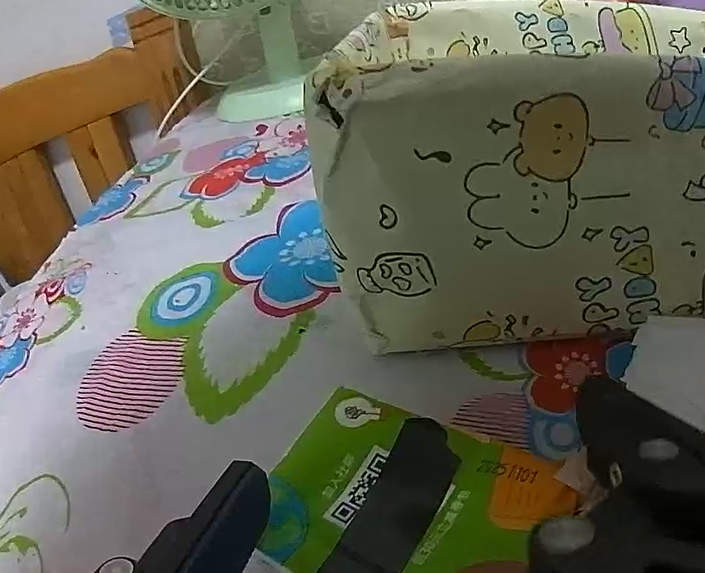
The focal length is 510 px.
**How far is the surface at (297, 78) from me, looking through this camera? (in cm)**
About 48.5 cm from the camera.

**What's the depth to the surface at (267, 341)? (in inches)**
Somewhere near 7.8 in.

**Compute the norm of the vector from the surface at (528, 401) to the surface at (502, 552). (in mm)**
Looks like 64 mm.

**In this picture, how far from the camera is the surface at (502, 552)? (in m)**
The depth is 0.092 m.

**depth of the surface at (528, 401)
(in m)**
Around 0.147 m.

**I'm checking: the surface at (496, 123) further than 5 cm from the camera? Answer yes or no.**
Yes.

